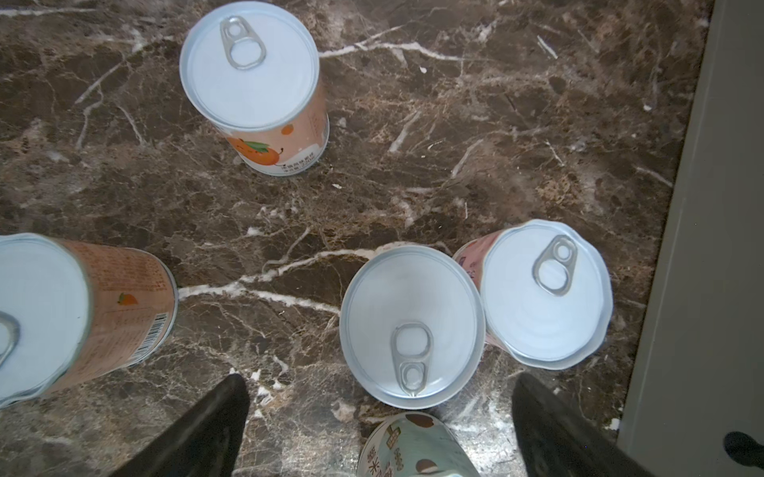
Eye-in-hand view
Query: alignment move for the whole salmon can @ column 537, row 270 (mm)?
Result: Right: 89 mm, then up: 7 mm
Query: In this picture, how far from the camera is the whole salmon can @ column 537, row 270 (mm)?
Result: 147 mm
